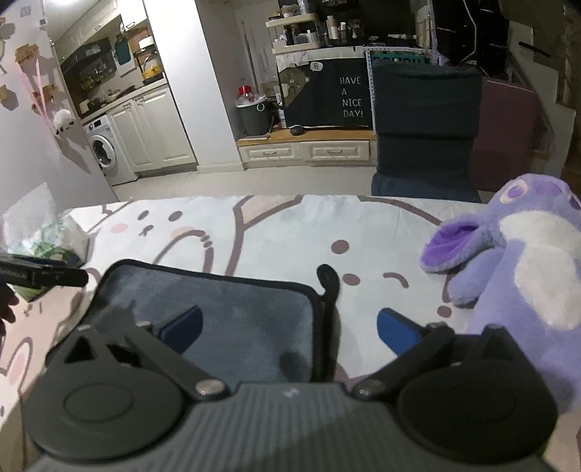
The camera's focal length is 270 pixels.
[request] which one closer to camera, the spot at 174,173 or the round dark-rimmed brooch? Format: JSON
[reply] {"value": null}
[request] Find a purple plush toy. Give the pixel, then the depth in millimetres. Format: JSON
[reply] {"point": [517, 265], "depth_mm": 154}
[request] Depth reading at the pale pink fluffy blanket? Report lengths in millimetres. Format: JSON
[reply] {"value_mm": null}
